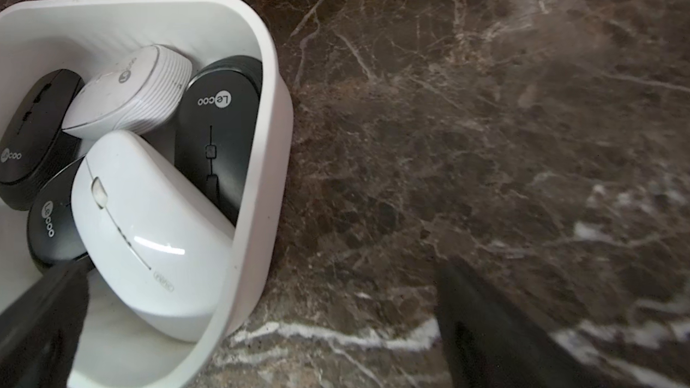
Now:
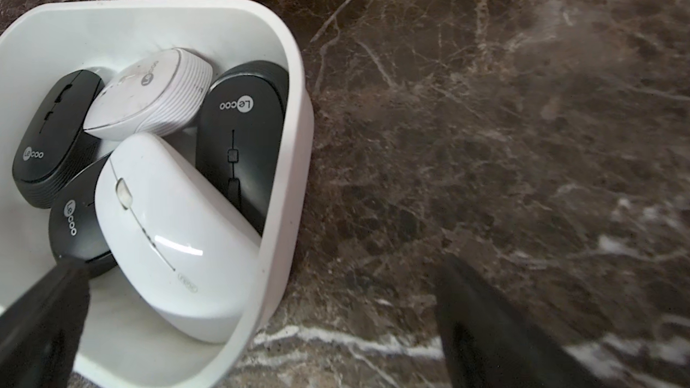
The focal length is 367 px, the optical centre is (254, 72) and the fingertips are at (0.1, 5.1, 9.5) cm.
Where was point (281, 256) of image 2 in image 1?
[256, 251]
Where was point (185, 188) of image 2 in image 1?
[161, 185]
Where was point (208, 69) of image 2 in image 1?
[188, 65]
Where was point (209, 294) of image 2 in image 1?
[185, 293]
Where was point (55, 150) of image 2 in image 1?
[33, 151]
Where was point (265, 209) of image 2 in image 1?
[239, 205]
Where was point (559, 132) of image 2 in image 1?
[535, 120]
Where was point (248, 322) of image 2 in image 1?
[220, 318]
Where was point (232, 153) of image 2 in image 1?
[210, 149]
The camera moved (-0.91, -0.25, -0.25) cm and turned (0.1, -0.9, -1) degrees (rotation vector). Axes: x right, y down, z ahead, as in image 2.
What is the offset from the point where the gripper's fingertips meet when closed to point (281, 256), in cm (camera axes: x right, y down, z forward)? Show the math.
Same point in image 1: (256, 251)
Lens distortion: small
With the camera's turn undone = (256, 251) rotated by (-0.1, 0.9, 1) degrees = (259, 252)
Shift in x = 259 - 281 = -22 px
Pixels from centre = 259 - 254 = 5 px
Depth = (focal length · move right - pixels from centre · move ahead) / shift = (367 · (-0.91) - 5 · (-0.25)) / (-22) = (-333.97 - (-1.25)) / (-22) = -332.72 / (-22) = 15.1 cm
Right of the camera ≈ 1.1 cm
Down from the camera ≈ 7.0 cm
From the fingertips = (right, down, depth) - fingertips = (1.1, 7.0, 15.1) - (0.1, 5.1, 9.5) = (1.0, 1.9, 5.6) cm
Would the fingertips close on that exact spot? no
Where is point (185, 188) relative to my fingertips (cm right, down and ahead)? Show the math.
Same point in image 1: (161, 185)
Lens distortion: small
With the camera's turn undone = (161, 185) rotated by (-0.1, 0.9, 1) degrees = (165, 184)
Shift in x = 165 - 185 = -20 px
Pixels from centre = 165 - 254 = -89 px
Depth = (focal length · move right - pixels from centre · move ahead) / shift = (367 · (-0.91) - (-89) · (-0.25)) / (-20) = (-333.97 - 22.25) / (-20) = -356.22 / (-20) = 17.8 cm
Right of the camera ≈ -3.3 cm
Down from the camera ≈ 5.2 cm
From the fingertips = (right, down, depth) - fingertips = (-3.3, 5.2, 17.8) - (0.1, 5.1, 9.5) = (-3.4, 0.1, 8.3) cm
Would the fingertips close on that exact spot? no
